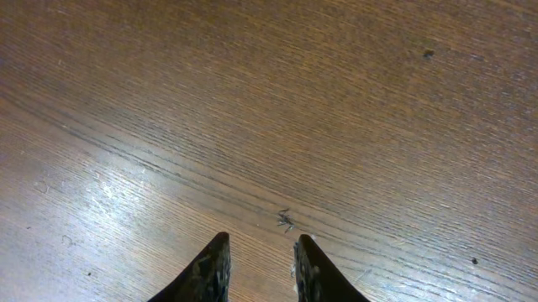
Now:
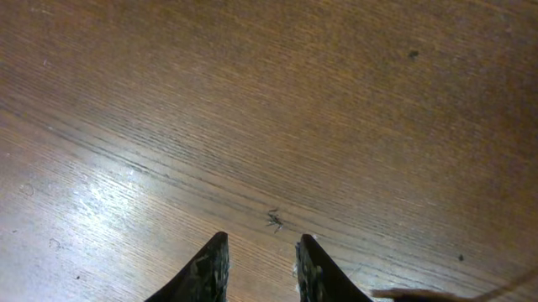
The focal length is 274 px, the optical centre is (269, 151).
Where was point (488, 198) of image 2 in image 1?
[504, 200]
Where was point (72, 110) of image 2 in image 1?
[86, 109]
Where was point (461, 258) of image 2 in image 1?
[475, 261]
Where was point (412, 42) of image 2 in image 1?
[427, 42]
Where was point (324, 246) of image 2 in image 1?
[334, 246]
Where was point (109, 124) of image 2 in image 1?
[122, 123]
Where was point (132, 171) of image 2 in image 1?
[144, 170]
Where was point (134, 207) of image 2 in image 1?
[145, 205]
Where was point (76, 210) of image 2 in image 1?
[88, 207]
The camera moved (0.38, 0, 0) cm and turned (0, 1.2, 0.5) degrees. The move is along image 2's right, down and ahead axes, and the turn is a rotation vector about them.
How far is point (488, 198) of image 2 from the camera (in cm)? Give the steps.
Same point in image 1: (504, 200)
Lens distortion: small
Corrected for the turn = (504, 200) rotated by (0, -1.2, -0.5) degrees = (495, 197)
Shift in x = 495 - 488 = 7 px, too small to triangulate
Depth by eye: about 15.2 cm
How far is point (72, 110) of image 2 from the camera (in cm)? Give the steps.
Same point in image 1: (86, 109)
Lens distortion: small
Corrected for the turn = (86, 109) rotated by (0, -1.2, -0.5) degrees = (77, 110)
Shift in x = 77 - 72 = 5 px, too small to triangulate
Depth by eye: about 19.5 cm
